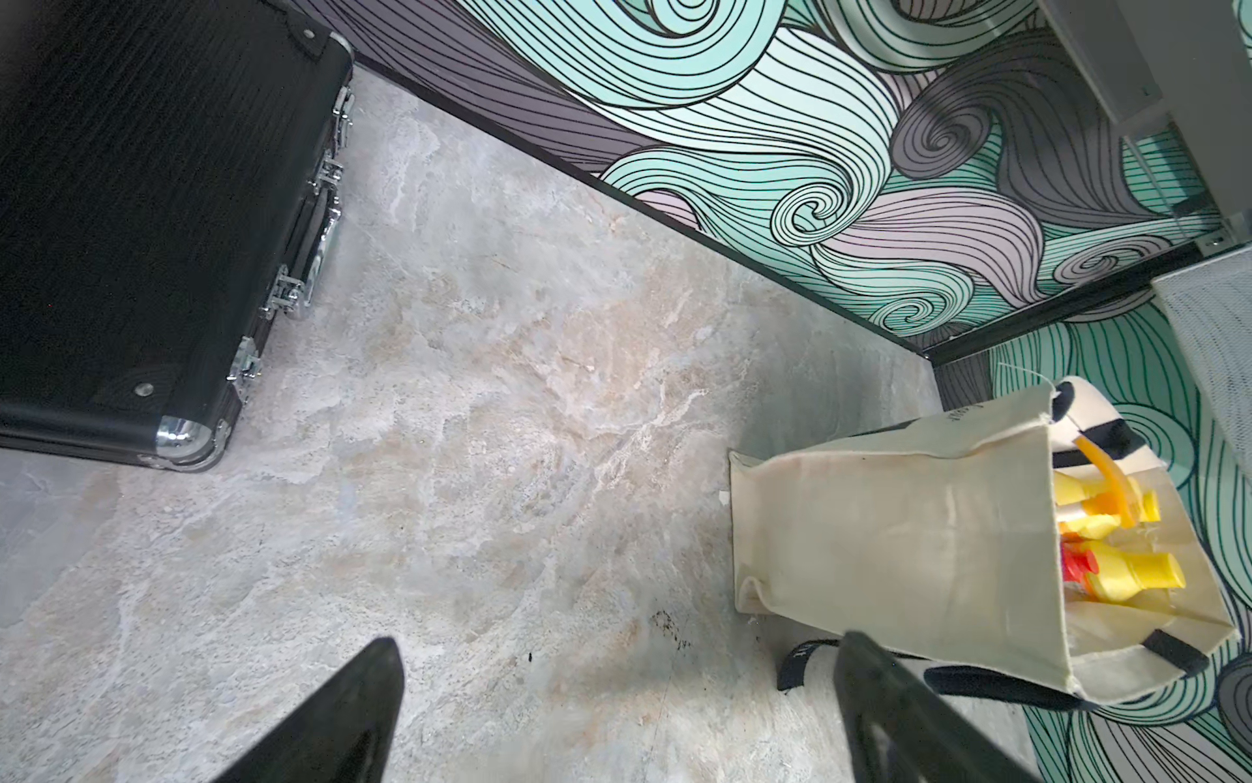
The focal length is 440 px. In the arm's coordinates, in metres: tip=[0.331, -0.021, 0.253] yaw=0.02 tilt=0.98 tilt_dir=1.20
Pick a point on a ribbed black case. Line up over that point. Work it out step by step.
Ribbed black case: at (136, 202)
Going straight down, the gripper lands at: (432, 616)
Error right in the image ≈ -0.186 m
Error up in the image ≈ 0.188 m
Image right, in the arm's axes = (cos(yaw), sin(yaw)) = (cos(0.02), sin(0.02)) = (1.000, 0.020)
Image up, in the arm's axes = (-sin(yaw), cos(yaw)) = (-0.020, 1.000)
Move = error right * image right + error up * image up = -0.186 * (1.000, 0.020) + 0.188 * (-0.020, 1.000) = (-0.190, 0.184) m
Goal = tip + move = (0.331, -0.021) + (-0.190, 0.184) = (0.141, 0.163) m
Length of the move = sqrt((-0.190)^2 + 0.184^2) = 0.264 m
Lined up before the move (within 0.02 m)? 0.264 >= 0.02, so no
